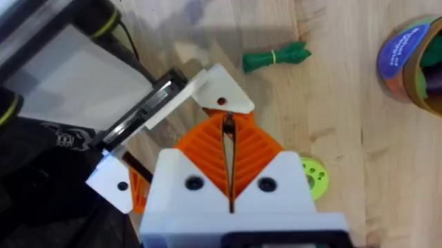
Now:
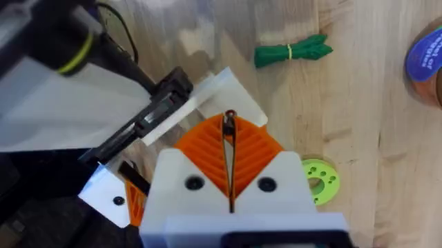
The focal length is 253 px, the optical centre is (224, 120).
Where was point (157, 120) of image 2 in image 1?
[158, 106]
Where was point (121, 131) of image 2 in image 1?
[127, 117]
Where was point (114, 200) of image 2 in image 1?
[118, 185]
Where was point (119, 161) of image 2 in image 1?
[123, 150]
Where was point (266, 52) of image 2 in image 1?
[253, 57]
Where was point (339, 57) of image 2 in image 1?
[318, 61]
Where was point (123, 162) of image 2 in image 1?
[127, 152]
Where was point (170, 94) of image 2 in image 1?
[169, 82]
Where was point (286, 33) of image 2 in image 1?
[270, 41]
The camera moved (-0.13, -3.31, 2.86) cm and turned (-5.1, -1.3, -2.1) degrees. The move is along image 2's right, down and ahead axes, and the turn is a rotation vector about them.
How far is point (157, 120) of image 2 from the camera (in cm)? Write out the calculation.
In image 1: (158, 106)
Lens distortion: small
With the camera's turn undone = (158, 106) rotated by (5.1, 1.3, 2.1) degrees = (164, 81)
Shift in y = 81 − 120 = -39 px
Pixels from centre = 81 − 120 = -39 px
Depth = (focal length × move down − pixels from centre × move ahead) ÷ shift = (253 × (-3.31) − (-39) × 2.86) ÷ (-39) = (-837.43 − (-111.54)) ÷ (-39) = -725.89 ÷ (-39) = 18.6 cm
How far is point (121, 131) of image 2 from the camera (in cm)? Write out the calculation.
In image 1: (127, 117)
Lens distortion: small
With the camera's turn undone = (127, 117) rotated by (5.1, 1.3, 2.1) degrees = (134, 91)
Shift in y = 91 − 131 = -40 px
Pixels from centre = 91 − 120 = -29 px
Depth = (focal length × move down − pixels from centre × move ahead) ÷ shift = (253 × (-3.31) − (-29) × 2.86) ÷ (-40) = (-837.43 − (-82.94)) ÷ (-40) = -754.49 ÷ (-40) = 18.9 cm
